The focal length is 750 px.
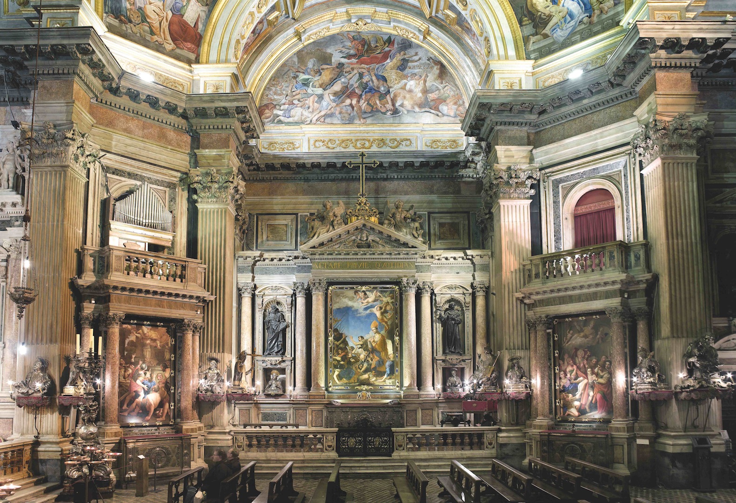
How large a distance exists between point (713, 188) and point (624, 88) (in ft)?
12.0

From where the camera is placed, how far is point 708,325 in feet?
59.8

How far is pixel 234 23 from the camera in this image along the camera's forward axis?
2384 centimetres

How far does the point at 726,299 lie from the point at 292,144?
1540 centimetres

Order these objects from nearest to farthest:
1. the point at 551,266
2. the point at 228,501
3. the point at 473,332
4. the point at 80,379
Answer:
the point at 228,501
the point at 80,379
the point at 551,266
the point at 473,332

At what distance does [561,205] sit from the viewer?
74.3ft

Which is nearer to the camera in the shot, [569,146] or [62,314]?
[62,314]

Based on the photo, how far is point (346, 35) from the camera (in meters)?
27.3

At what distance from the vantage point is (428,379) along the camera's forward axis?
24.5 metres

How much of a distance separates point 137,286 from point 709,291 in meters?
14.7

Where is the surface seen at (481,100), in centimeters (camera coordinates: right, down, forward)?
(342, -456, 2272)

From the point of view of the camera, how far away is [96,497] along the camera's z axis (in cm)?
1535

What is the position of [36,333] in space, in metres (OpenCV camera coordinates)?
(-7.98, 1.98, 18.12)

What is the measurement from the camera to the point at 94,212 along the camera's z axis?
67.4ft

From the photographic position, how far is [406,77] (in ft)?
91.1

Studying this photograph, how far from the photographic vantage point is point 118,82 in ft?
68.8

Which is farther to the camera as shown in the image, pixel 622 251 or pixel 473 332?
pixel 473 332

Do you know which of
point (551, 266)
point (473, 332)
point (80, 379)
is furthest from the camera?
point (473, 332)

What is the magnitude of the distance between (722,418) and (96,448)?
14.9 metres

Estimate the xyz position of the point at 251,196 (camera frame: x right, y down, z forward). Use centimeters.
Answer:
(-421, -198, 2716)

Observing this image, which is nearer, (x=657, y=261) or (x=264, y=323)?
(x=657, y=261)

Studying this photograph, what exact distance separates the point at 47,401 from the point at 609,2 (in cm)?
1864

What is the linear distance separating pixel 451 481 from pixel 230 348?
934cm
